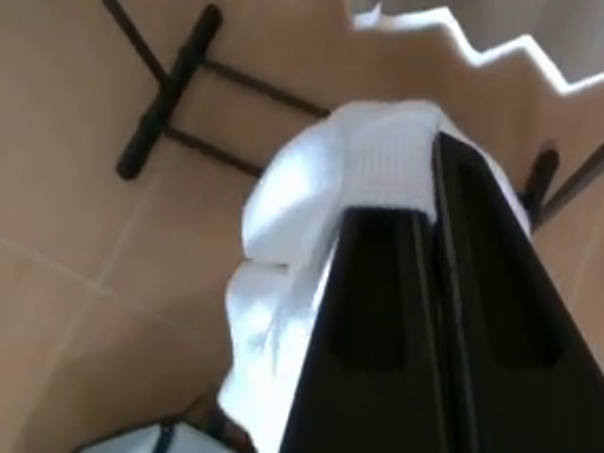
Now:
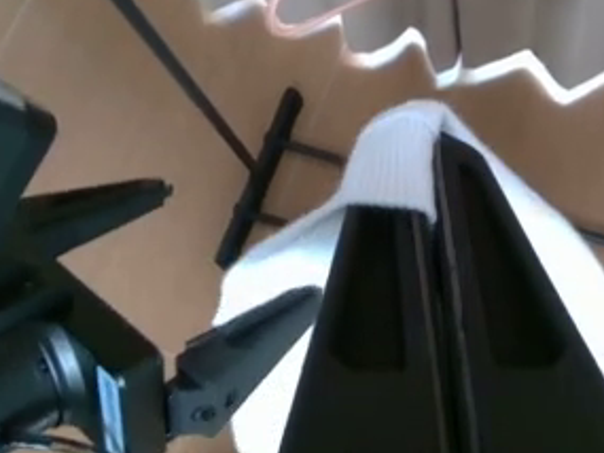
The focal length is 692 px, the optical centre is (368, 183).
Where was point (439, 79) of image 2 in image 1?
[358, 19]
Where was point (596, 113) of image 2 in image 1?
[506, 76]
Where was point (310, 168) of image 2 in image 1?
[223, 88]
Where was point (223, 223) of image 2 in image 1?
[128, 133]
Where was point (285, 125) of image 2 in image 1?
[201, 42]
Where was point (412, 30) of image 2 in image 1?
out of view
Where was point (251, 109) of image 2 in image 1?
[167, 18]
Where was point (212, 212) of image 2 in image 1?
[118, 121]
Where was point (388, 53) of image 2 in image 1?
out of view
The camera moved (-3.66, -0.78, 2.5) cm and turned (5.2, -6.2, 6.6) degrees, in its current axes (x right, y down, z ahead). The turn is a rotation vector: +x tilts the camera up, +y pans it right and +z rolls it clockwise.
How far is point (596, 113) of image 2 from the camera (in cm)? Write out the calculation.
Same point in image 1: (506, 76)
Lens distortion: small
Corrected for the turn = (506, 76) rotated by (-5.2, 6.2, -6.6) degrees = (574, 118)
Shift in x = 574 - 596 = -22 px
Pixels from centre = 574 - 368 = 206 px
Depth = (focal length * move right - pixels from centre * move ahead) / shift = (692 * (-3.66) - 206 * 2.5) / (-22) = (-2532.72 - 515) / (-22) = -3047.72 / (-22) = 138.5 cm
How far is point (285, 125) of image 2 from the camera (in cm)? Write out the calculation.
Same point in image 1: (201, 42)
Lens distortion: small
Corrected for the turn = (201, 42) rotated by (-5.2, 6.2, -6.6) degrees = (269, 124)
Shift in x = 269 - 285 = -16 px
Pixels from centre = 269 - 368 = -99 px
Depth = (focal length * move right - pixels from centre * move ahead) / shift = (692 * (-3.66) - (-99) * 2.5) / (-16) = (-2532.72 - (-247.5)) / (-16) = -2285.22 / (-16) = 142.8 cm
